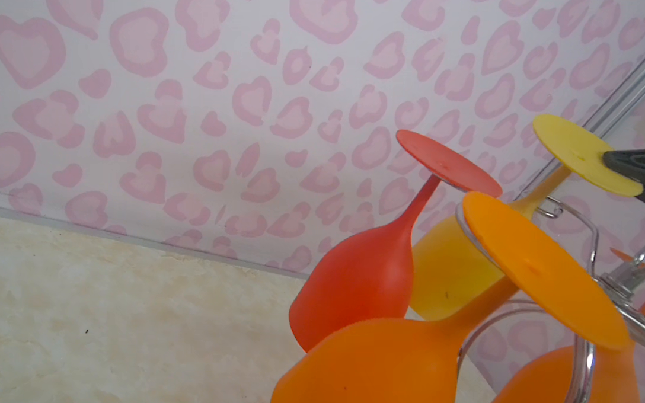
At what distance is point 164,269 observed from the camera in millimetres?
524

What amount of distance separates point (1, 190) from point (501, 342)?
0.94 meters

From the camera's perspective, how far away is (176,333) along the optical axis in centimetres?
45.5

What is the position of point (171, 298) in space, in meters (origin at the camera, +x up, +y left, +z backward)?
(-0.119, 0.200, -0.491)

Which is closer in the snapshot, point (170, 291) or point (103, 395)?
point (103, 395)

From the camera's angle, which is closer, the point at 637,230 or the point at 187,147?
the point at 187,147

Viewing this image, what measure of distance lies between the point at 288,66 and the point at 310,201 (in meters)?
0.23

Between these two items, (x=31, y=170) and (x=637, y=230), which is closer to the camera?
(x=31, y=170)

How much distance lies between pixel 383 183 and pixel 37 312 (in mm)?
560

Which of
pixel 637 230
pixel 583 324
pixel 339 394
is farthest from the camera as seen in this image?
pixel 637 230

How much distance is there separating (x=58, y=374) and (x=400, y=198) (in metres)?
0.61

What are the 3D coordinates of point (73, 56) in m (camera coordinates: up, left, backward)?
(0.154, 0.279, -0.406)

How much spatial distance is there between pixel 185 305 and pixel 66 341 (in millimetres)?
159

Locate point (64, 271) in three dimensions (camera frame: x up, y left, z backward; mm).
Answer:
(-77, 304, -419)

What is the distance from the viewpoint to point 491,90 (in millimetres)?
723

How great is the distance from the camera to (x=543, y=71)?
2.453 feet

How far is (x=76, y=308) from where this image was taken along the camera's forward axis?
1.293ft

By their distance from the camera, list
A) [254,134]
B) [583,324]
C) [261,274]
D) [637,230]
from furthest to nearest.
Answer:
[637,230], [261,274], [254,134], [583,324]

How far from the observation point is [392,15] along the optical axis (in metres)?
0.57

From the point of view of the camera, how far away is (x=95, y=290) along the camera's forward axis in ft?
1.40

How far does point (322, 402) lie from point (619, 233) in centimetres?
79.1

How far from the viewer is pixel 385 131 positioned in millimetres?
674

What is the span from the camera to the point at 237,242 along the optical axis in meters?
0.66
